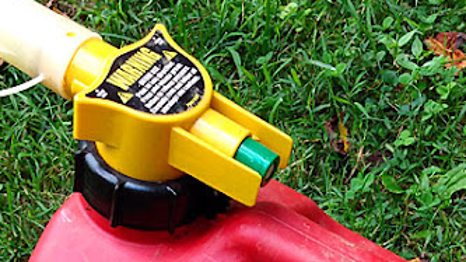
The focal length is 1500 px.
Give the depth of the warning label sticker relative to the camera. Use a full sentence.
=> In this image, the depth of the warning label sticker is roughly 721mm.
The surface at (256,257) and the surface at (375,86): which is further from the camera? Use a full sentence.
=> Looking at the surface at (256,257) and the surface at (375,86), the one further back is the surface at (375,86).
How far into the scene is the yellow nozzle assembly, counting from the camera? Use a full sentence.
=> The depth of the yellow nozzle assembly is 712mm.
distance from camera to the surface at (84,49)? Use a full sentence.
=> The range from the camera to the surface at (84,49) is 741mm.
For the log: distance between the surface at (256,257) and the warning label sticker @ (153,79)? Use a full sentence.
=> The segment joining the surface at (256,257) and the warning label sticker @ (153,79) has a length of 101mm.
